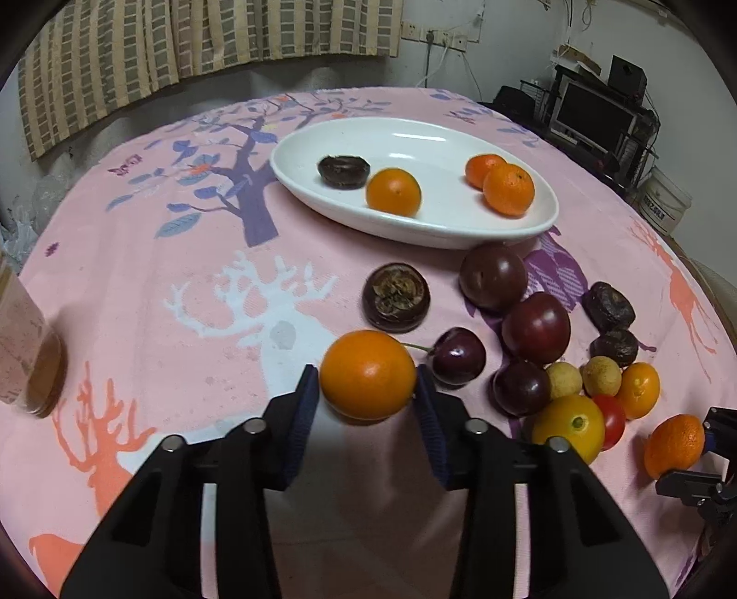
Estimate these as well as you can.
Which way, closer to the camera or farther from it, must the small orange near (367, 371) be carried to arrive at the white plate near (454, 217)? Format: JSON
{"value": "farther"}
To land on the small orange near (367, 371), should the white plate near (454, 217) move up or down on screen? Format: JSON
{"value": "down"}
Is the small orange near (367, 371) too wide for a 1 inch grip? Format: JSON
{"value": true}
